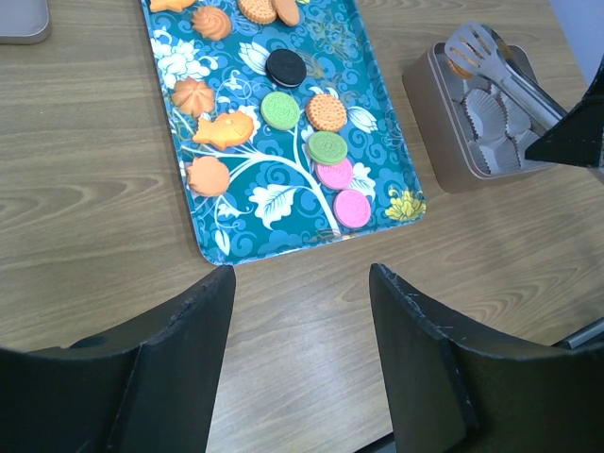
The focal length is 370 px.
Quick one: tapping the orange cookie at column 209, row 178 to move it farther from the orange-brown cookie at column 326, row 112. right or left side, as seen in the image? Answer: right
Would the left-right distance between the orange-brown cookie at column 326, row 112 and the orange cookie at column 209, row 178 start shrinking if the orange-brown cookie at column 326, row 112 rolled toward the left of the picture? Answer: yes
